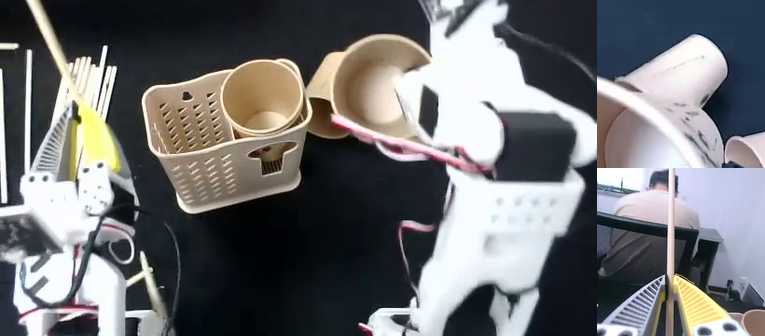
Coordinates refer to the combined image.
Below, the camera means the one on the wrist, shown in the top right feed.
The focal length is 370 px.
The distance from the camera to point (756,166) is 341 millimetres.
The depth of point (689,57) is 324 millimetres.
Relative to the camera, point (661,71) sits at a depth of 311 millimetres.
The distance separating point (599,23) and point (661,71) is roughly 116 millimetres.
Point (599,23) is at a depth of 394 millimetres.
